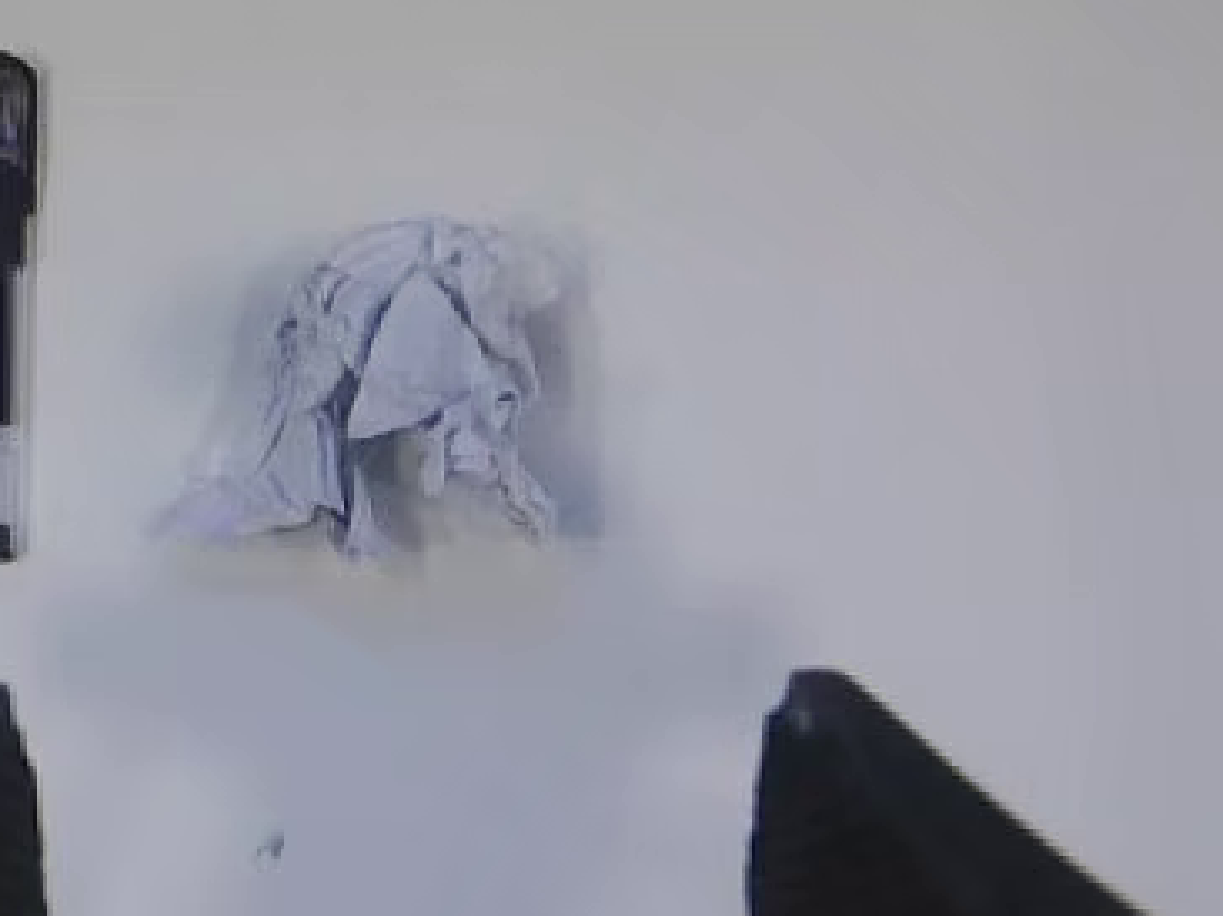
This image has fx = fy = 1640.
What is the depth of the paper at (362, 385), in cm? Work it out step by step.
Real span: about 7.9 cm
Edges: (360, 556), (365, 232)
Span in pixels = sqrt((365 - 360)^2 + (556 - 232)^2) = 324 px
Depth = focal length * real span / span in pixels = 1640 * 7.9 / 324 = 40.0 cm
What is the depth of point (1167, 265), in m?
0.40
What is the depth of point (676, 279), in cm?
41.7
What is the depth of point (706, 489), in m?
0.40
